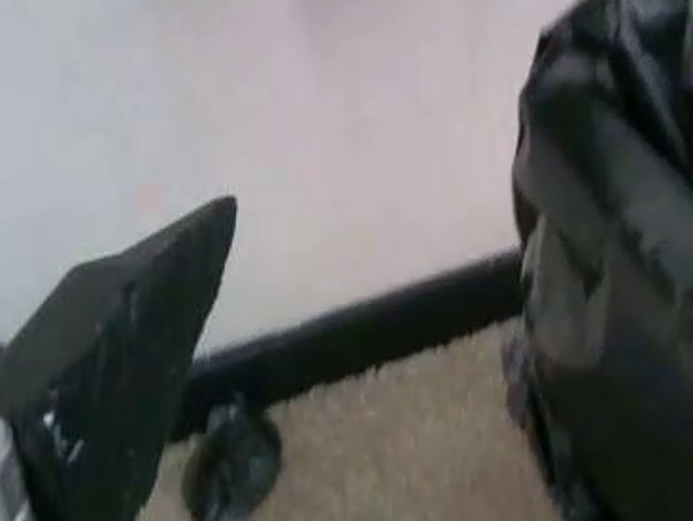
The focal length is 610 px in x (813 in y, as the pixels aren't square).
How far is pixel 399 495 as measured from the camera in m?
0.432

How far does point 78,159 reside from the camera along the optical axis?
0.387 metres

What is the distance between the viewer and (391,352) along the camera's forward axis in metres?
0.501

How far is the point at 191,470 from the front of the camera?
1.521 feet

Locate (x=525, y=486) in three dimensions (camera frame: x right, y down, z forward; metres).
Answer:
(0.126, 0.118, 0.420)

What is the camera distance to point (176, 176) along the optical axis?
0.404m

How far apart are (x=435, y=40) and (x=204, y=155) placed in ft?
0.523

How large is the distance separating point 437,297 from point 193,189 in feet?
0.649

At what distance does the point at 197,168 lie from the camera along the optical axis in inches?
15.93

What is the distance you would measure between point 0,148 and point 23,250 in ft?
0.171

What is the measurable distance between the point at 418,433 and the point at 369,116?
181 mm

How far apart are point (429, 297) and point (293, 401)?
0.404ft

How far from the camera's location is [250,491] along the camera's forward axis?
448 mm

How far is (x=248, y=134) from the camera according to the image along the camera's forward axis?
0.402m

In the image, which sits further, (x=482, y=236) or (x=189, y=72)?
(x=482, y=236)

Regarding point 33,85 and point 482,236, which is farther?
point 482,236

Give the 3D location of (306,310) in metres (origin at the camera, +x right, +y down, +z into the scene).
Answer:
(-0.028, 0.028, 0.474)

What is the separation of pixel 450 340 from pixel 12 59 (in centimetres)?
33.6

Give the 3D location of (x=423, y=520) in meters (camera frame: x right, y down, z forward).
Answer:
(0.054, 0.131, 0.417)

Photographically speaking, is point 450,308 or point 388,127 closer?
point 388,127

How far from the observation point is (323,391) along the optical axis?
0.497 meters
